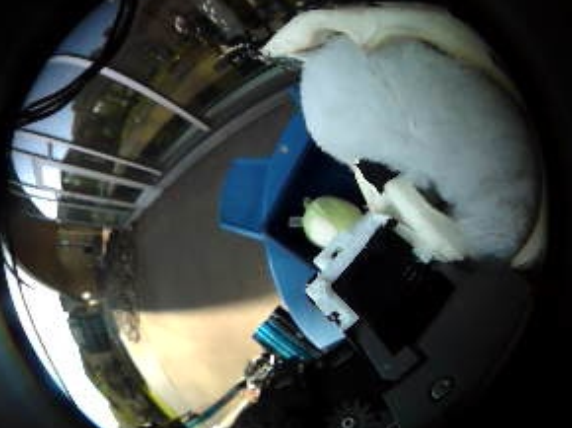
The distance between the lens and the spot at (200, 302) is 1.46 metres.
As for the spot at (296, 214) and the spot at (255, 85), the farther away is the spot at (255, 85).
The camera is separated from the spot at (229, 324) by 1.29 metres.
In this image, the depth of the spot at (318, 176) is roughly 0.39 metres.
